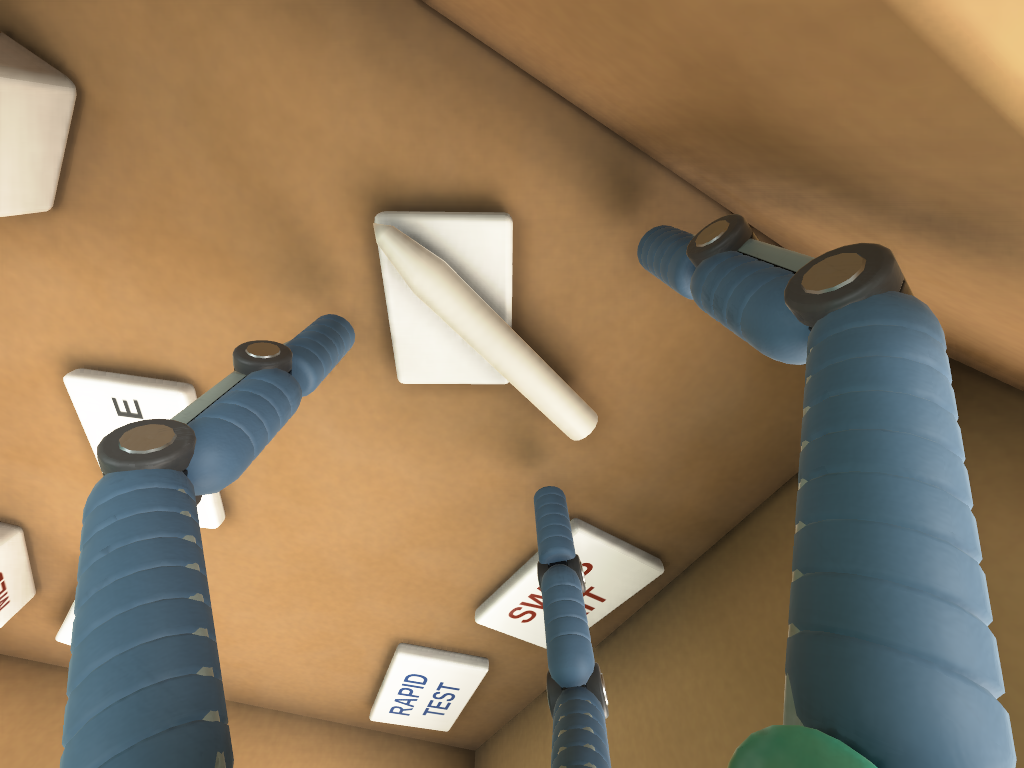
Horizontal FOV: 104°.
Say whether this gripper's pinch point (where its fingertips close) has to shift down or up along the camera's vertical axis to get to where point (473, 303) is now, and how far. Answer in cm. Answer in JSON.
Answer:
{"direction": "up", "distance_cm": 2.5}

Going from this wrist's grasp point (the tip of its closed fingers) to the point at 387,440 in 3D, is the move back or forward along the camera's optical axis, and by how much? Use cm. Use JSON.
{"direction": "forward", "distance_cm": 3.6}

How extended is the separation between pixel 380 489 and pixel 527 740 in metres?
0.271

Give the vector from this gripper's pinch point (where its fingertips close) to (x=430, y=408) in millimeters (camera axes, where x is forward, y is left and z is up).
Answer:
(27, 40, -16)

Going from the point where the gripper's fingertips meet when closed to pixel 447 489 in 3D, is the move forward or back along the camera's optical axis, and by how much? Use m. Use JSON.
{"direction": "forward", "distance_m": 0.053}

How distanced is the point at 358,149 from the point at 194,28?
55 mm

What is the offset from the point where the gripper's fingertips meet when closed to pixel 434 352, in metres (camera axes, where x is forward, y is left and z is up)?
(0.001, 0.033, 0.009)

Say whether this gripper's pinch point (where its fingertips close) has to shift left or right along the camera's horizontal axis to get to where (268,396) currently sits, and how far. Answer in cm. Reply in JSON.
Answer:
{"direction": "left", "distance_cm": 6.4}

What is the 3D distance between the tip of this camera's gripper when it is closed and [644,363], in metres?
0.062

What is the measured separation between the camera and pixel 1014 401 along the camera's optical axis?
0.504 ft

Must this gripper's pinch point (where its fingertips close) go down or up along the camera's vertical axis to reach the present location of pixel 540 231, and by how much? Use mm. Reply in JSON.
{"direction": "up", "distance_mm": 54}

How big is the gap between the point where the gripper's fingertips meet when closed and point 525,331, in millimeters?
21

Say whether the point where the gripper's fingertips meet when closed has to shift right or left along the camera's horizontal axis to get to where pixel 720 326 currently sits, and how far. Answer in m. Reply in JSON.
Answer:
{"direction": "right", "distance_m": 0.090}

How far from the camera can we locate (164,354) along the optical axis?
0.585 feet

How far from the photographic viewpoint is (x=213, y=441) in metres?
0.087

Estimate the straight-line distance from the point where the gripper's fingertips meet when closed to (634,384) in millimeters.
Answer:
61

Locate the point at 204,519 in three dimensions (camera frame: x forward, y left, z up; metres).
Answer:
(0.215, 0.165, -0.072)

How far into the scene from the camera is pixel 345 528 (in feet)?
0.769

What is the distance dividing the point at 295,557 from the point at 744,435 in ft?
0.874

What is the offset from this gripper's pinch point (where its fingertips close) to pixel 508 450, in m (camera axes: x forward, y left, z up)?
(0.040, 0.002, -0.038)
